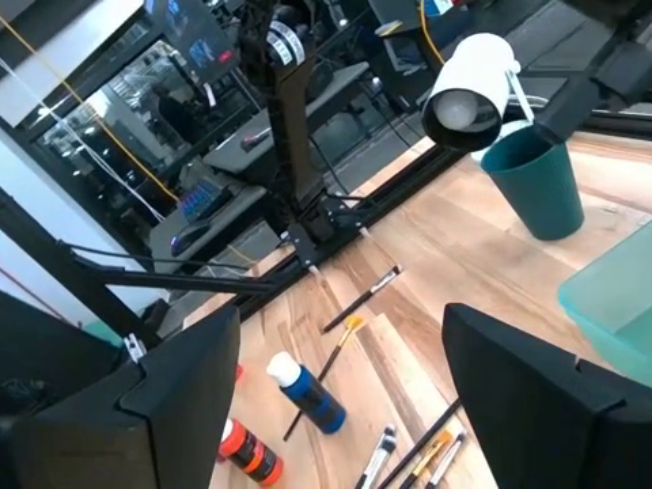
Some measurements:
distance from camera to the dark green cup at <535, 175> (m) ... 0.422
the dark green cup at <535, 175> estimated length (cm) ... 12.2
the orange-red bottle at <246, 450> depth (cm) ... 43.5
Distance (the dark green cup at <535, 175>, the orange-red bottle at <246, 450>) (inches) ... 15.4
